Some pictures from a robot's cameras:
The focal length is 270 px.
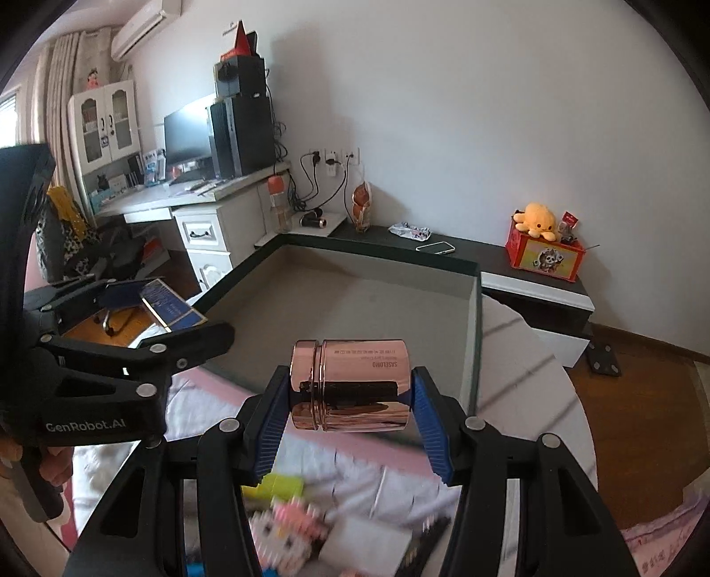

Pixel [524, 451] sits 6.0 cm from the camera.
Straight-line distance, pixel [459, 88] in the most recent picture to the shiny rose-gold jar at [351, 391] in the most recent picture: 120.6 cm.
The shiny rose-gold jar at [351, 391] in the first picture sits 10.1 cm from the camera.
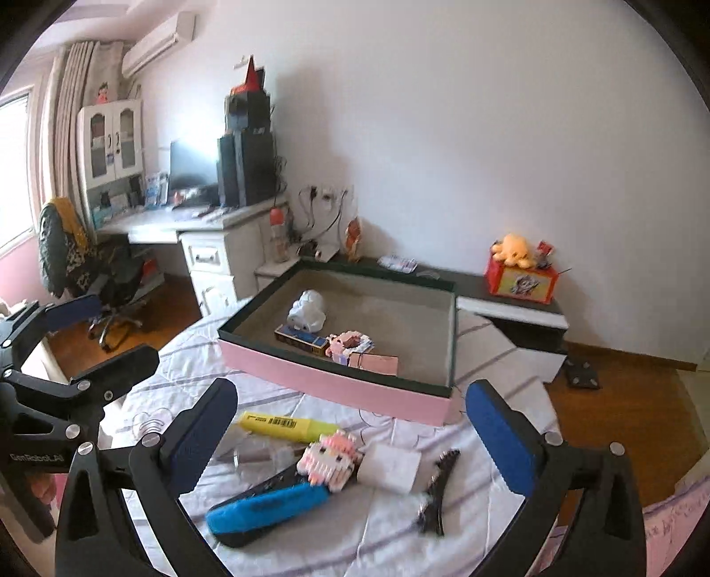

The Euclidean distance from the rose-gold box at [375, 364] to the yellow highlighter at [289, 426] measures 10.8 cm.
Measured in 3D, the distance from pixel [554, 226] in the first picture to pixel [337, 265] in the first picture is 95.1 cm.
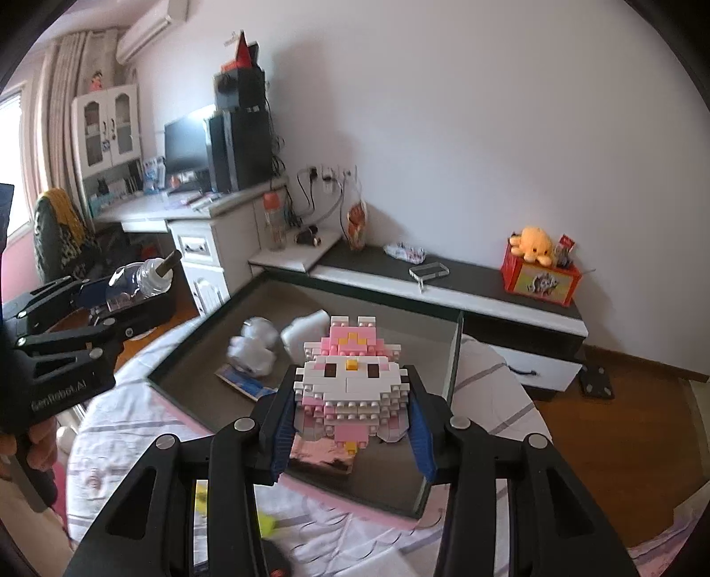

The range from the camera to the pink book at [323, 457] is 17.4 cm.
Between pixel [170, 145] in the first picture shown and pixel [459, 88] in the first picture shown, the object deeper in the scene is pixel [170, 145] in the first picture shown.
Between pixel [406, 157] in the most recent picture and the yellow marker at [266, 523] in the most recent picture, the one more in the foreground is the yellow marker at [266, 523] in the most recent picture.
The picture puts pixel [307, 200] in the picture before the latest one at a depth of 136.5 cm.
